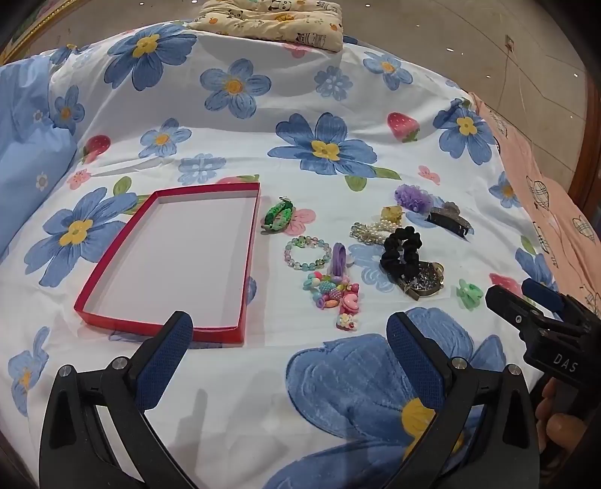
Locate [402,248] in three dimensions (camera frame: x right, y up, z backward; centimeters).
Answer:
(15.6, -0.1, -29.5)

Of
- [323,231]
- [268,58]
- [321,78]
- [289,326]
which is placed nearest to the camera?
[289,326]

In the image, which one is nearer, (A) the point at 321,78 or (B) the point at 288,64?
(B) the point at 288,64

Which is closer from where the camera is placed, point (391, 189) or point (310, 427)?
point (310, 427)

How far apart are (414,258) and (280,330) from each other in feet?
0.641

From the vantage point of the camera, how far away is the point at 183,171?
47.0 centimetres

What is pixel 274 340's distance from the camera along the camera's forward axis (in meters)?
0.203

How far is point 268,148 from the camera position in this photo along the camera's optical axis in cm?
53.8

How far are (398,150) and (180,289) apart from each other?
0.667m

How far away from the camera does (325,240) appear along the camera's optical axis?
1.070 ft

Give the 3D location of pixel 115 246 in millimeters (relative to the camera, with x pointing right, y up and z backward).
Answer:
(-259, 2, -274)

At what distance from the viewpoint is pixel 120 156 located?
0.460 meters

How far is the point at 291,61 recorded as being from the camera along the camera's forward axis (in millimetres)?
473

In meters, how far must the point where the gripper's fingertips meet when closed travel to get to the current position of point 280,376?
0.067

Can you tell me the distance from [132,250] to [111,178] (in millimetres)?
296

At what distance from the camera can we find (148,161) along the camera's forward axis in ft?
1.495

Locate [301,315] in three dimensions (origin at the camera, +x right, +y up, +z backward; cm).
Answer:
(1.2, -6.8, -22.8)

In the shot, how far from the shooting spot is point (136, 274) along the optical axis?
0.260 metres

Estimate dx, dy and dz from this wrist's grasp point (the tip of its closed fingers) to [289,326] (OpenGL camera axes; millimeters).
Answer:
(0, -42, -87)

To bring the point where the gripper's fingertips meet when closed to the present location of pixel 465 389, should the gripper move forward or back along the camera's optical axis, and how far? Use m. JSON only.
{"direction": "back", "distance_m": 0.084}

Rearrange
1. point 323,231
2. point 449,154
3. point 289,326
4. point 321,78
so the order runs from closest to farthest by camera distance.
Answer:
1. point 289,326
2. point 323,231
3. point 321,78
4. point 449,154

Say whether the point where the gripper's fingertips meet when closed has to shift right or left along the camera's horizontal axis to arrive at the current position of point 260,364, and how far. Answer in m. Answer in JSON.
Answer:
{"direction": "left", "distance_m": 0.022}

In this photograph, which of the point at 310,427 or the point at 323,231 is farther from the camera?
the point at 323,231

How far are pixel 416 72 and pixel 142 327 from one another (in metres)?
0.950

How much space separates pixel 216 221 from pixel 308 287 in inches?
7.42

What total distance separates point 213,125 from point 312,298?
0.511m

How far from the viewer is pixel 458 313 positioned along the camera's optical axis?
0.220 meters
